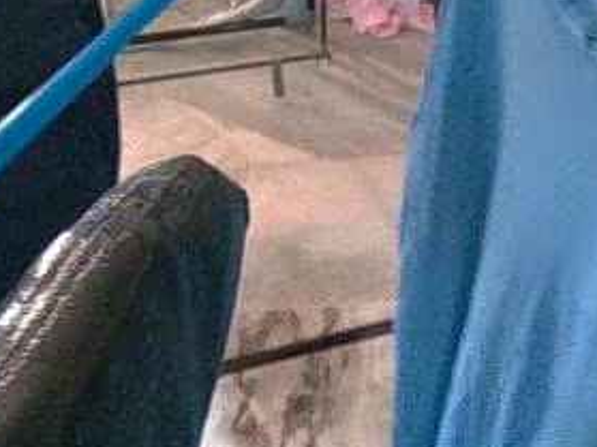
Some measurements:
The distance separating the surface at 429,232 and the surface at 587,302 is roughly 18.3cm.
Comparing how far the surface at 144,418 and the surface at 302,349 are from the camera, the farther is the surface at 302,349.
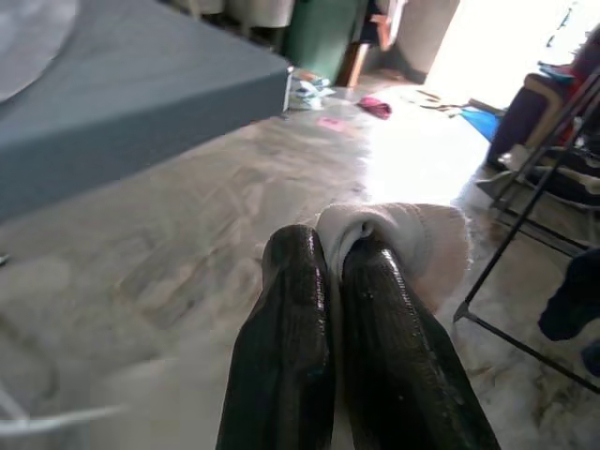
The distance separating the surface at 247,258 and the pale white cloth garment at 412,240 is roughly 104.4cm.
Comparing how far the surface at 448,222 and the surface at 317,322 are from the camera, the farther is the surface at 448,222.
